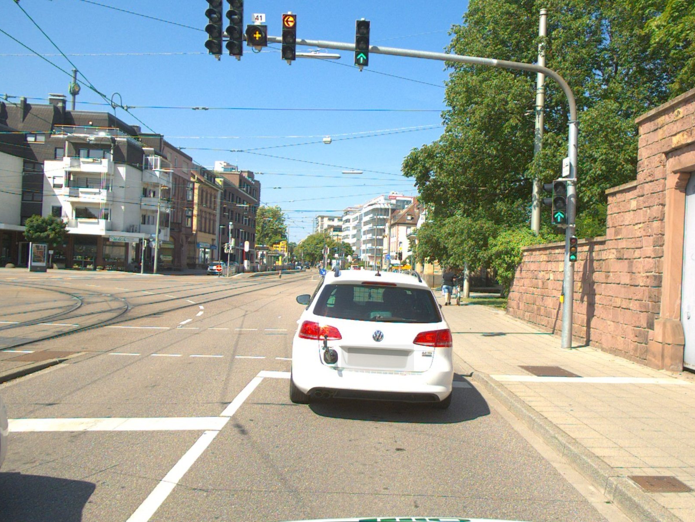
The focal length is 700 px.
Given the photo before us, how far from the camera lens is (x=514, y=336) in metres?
16.0

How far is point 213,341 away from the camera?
13.3m

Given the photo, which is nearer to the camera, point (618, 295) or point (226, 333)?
point (618, 295)

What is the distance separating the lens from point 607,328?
13.1m

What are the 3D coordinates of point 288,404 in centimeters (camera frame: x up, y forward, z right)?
(-147, 760, -63)

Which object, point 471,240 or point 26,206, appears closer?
point 471,240

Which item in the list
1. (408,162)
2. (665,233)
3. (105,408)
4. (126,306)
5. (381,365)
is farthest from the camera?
(408,162)

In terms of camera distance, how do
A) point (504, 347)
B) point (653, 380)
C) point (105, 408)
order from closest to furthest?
point (105, 408), point (653, 380), point (504, 347)

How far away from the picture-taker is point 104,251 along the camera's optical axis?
7038 cm

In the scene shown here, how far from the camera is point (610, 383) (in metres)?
9.04

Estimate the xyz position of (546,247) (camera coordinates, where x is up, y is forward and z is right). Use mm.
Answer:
(334, 17827, 5106)

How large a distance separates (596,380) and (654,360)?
84.5 inches

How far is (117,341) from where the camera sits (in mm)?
13310

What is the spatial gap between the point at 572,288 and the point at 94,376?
10.5 m

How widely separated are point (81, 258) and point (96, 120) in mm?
13942

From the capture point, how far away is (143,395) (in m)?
7.80

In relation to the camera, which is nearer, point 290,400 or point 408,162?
point 290,400

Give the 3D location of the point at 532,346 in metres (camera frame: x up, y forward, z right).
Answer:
(-1.63, 13.88, 3.69)

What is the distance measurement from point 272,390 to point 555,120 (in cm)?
2039

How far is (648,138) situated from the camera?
1137 centimetres

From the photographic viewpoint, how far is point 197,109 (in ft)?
66.0

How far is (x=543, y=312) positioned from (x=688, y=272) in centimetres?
762

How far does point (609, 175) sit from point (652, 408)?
15145mm
